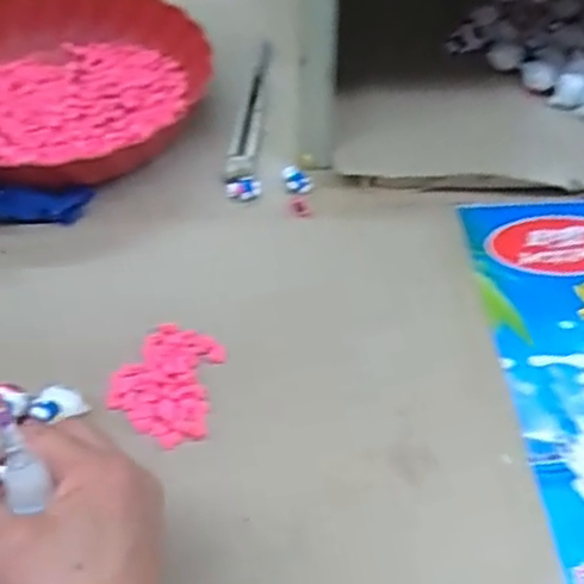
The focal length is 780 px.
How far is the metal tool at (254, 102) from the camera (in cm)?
61.8
